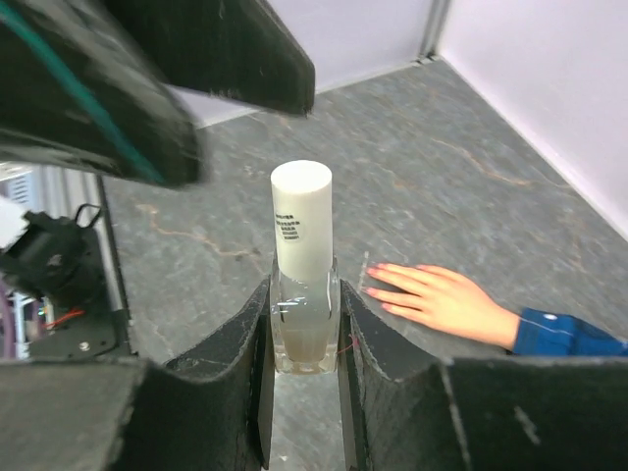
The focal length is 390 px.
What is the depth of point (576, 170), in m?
0.63
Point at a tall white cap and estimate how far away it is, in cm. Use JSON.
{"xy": [301, 221], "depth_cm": 9.6}
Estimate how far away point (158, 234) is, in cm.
56.8
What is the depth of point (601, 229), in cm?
58.1
